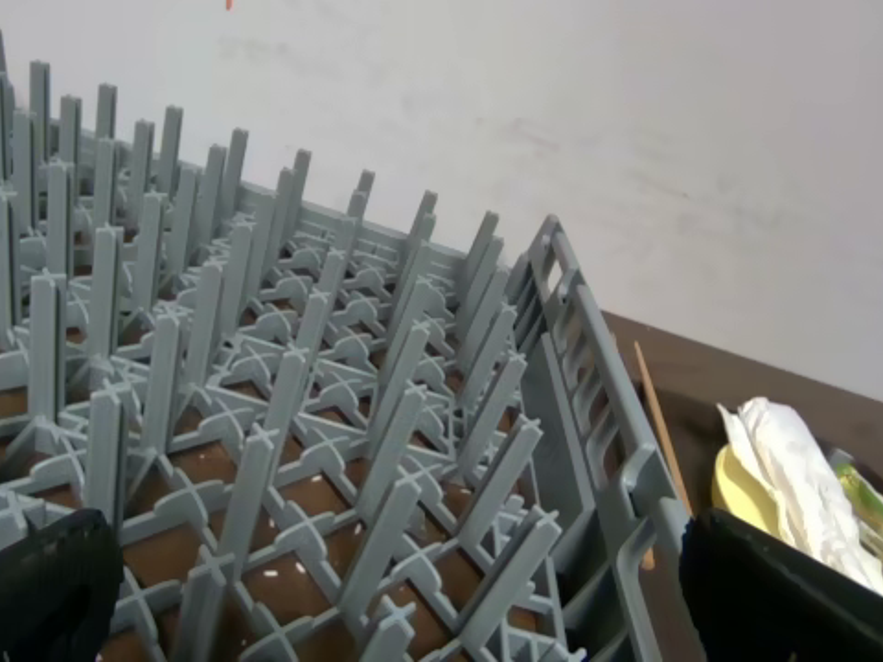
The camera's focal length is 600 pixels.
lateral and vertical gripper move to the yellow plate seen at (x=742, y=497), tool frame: 23.8 cm right, 20.7 cm down
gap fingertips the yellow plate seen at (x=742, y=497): 39.8 cm
